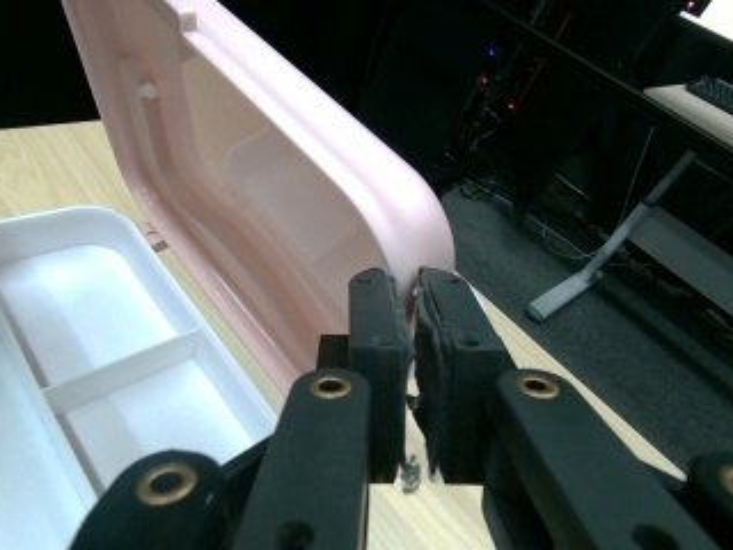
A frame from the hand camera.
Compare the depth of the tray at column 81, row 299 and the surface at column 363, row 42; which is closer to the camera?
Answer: The tray at column 81, row 299, by the look of it.
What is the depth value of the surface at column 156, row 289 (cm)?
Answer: 27.9 centimetres or so.
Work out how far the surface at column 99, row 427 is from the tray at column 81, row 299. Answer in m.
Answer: Straight line: 0.079 metres.
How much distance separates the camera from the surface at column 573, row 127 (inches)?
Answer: Looks like 70.1 inches.
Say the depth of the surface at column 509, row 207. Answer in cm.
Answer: Approximately 215.3 centimetres.
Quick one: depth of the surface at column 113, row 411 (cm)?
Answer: 23.2 centimetres from the camera.
